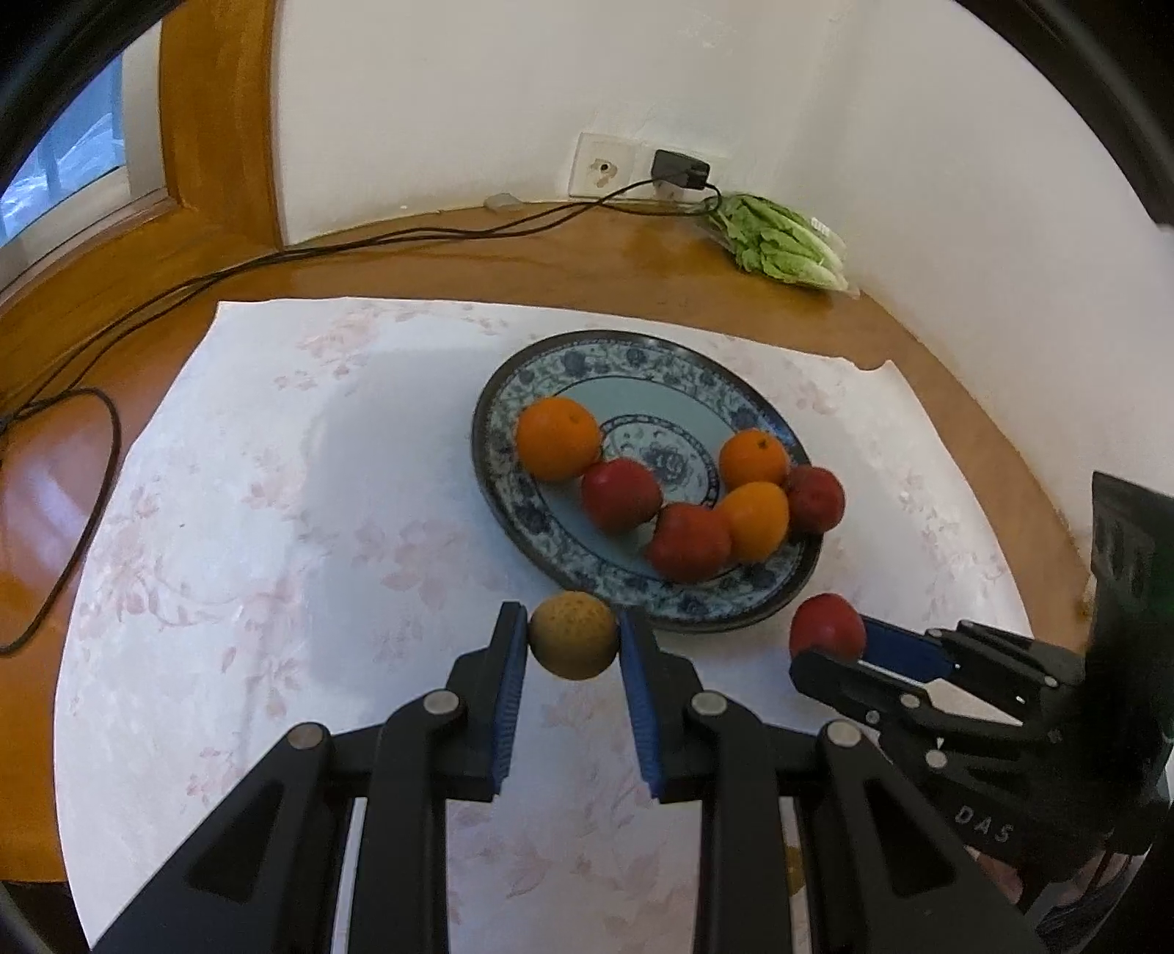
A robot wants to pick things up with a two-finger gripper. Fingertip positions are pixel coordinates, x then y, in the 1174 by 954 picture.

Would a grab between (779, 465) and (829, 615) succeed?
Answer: No

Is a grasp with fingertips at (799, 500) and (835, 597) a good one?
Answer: No

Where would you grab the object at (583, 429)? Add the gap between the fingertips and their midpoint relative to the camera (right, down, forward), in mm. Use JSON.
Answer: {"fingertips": [[681, 496], [710, 608]], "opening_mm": 55, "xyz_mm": [53, 19, 181]}

